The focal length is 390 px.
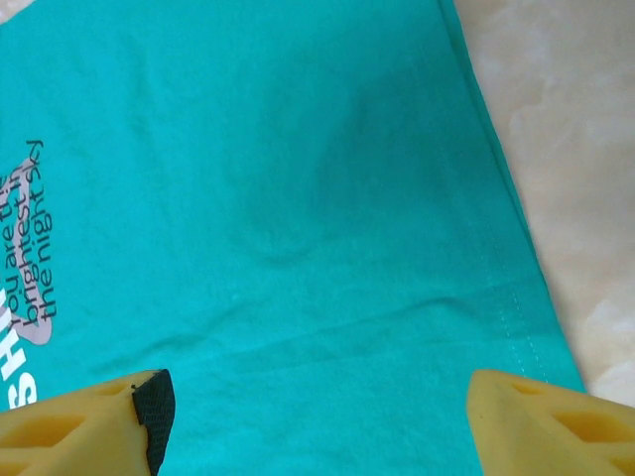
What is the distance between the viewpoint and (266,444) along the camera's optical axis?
0.19 metres

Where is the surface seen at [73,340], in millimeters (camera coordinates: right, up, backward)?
(-160, -65, -254)

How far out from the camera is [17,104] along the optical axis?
29.8 centimetres

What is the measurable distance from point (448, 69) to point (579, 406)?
0.14 meters

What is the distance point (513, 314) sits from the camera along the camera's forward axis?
0.485 ft

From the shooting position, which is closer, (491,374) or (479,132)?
(491,374)

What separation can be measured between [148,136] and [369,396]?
0.19 meters

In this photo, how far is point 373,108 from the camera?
17.7 cm

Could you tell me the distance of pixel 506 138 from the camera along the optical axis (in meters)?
0.15

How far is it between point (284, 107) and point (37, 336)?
237 mm

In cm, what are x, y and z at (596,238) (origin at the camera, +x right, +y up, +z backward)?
(10.0, 0.1, -13.8)

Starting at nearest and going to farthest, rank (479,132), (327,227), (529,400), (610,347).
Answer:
(529,400) < (610,347) < (479,132) < (327,227)

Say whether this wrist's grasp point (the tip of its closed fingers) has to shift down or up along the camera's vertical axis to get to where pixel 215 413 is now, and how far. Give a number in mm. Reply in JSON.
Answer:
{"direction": "down", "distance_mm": 54}

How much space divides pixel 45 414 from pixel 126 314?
0.578 feet

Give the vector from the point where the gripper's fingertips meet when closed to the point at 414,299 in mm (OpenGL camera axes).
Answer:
(40, 11, -70)

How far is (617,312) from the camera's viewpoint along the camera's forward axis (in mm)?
134

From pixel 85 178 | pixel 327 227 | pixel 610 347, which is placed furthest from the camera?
pixel 85 178

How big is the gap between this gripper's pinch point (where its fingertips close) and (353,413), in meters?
0.09

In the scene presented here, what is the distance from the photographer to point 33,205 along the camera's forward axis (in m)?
0.28

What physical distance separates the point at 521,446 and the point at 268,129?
0.17 meters

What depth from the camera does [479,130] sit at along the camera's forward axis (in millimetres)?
157

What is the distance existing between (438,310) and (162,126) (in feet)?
0.61

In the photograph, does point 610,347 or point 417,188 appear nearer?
point 610,347

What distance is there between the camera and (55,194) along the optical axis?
0.891 ft

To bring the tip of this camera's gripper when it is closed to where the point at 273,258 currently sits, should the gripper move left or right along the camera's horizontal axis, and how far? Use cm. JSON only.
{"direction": "left", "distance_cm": 2.3}

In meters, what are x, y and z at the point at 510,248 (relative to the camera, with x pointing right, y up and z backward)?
(0.074, -0.002, -0.149)
